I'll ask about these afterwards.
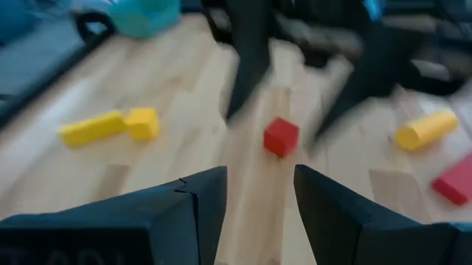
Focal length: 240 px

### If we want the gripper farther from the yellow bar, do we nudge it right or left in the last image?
right

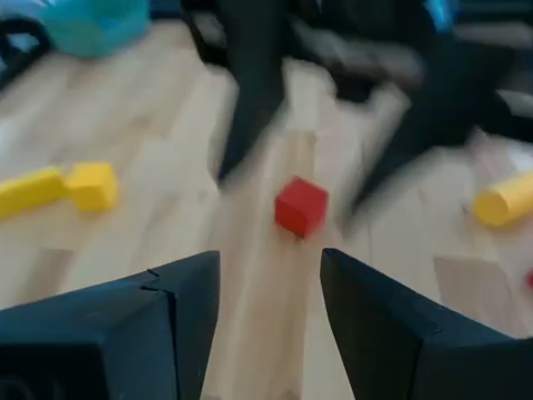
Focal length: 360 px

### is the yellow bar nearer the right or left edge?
left

